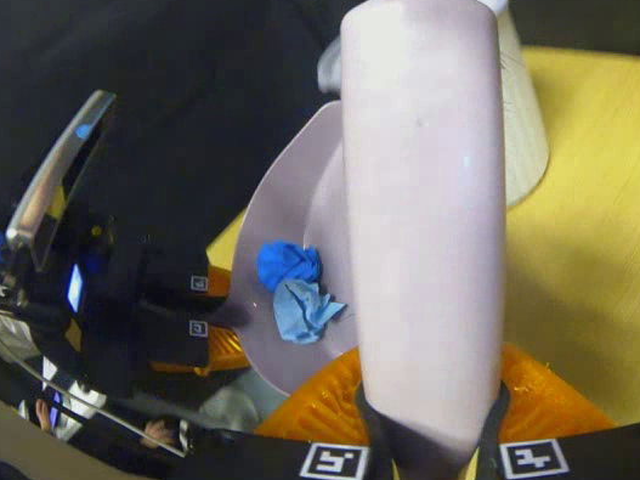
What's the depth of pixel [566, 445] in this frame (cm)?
approx. 6.3cm

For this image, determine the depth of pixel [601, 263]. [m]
approx. 0.275m

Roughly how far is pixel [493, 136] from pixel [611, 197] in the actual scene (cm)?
approx. 31.4cm

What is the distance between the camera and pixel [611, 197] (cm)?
approx. 28.9cm

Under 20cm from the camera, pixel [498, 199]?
yes

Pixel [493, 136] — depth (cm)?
approx. 7.9cm

